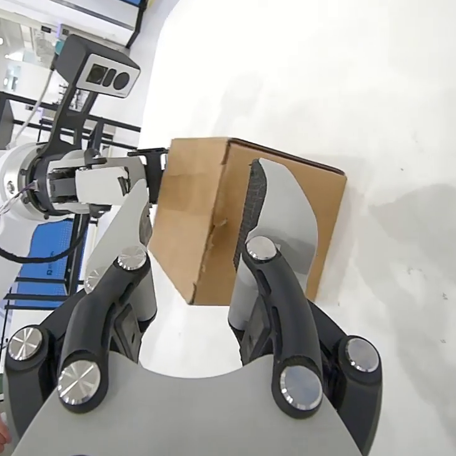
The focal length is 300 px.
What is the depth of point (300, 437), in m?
0.050
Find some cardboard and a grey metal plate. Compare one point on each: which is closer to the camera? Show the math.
Cardboard: at (205, 179), depth ≈ 15.9 cm
Grey metal plate: at (177, 447), depth ≈ 5.0 cm
Compare the depths: 5.0 < 15.9
Closer to the camera: grey metal plate
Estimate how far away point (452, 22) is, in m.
0.128
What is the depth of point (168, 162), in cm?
20.9
